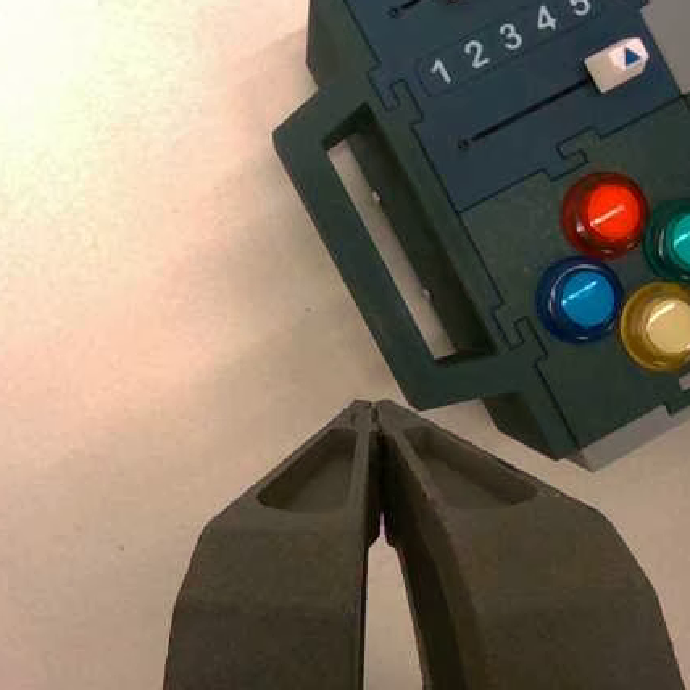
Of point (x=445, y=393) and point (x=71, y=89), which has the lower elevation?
It's point (x=71, y=89).
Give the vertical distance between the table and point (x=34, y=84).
Its height is 0.0 cm.
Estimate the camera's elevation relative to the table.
The camera is at 34.2 cm.
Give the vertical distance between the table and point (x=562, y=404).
It's 8.7 cm up.
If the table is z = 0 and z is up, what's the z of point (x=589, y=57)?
Its height is 8.8 cm.
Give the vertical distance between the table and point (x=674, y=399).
It's 8.7 cm up.
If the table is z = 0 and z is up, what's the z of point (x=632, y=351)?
Its height is 8.8 cm.
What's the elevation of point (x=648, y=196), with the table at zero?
Its height is 8.7 cm.
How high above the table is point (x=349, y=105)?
It's 8.8 cm up.
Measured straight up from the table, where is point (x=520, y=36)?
Its height is 8.7 cm.
